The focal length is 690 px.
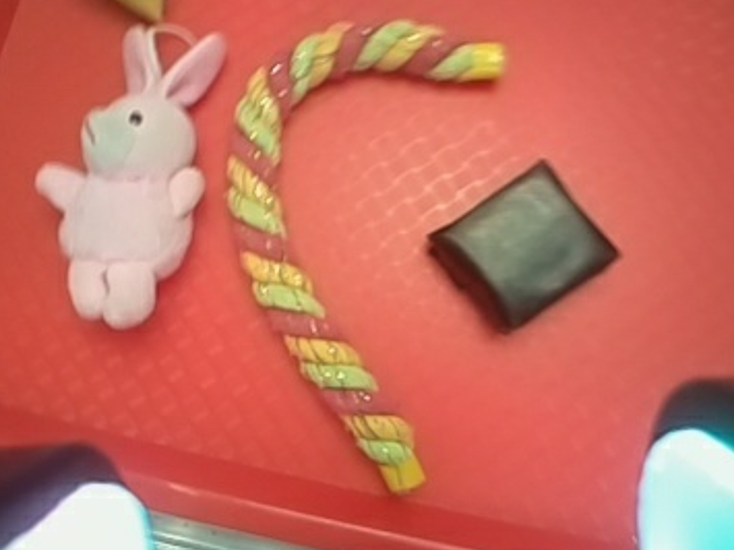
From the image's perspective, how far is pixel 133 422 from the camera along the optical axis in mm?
234

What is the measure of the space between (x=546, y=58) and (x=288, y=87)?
3.83 inches

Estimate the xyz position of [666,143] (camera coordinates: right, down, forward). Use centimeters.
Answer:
(11.1, -4.8, 24.4)

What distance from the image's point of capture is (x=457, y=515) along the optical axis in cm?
22.5

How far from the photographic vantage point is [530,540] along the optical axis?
219mm

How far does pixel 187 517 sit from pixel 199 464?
1.7cm

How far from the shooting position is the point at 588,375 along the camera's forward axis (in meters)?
0.232

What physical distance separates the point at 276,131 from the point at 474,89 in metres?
0.075

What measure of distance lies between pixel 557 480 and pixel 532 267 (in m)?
0.074

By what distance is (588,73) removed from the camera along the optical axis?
0.814ft

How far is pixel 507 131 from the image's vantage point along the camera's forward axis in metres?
0.245

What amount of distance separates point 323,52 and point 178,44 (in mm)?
58

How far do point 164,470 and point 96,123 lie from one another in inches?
4.37

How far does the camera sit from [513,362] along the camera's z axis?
0.233 m

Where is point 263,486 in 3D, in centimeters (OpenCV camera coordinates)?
(-3.4, 6.9, 22.4)

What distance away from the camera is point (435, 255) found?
23.8 cm

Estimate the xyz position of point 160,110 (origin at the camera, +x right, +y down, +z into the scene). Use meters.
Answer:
(-0.067, -0.053, 0.221)

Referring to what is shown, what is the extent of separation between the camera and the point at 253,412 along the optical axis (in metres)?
0.233
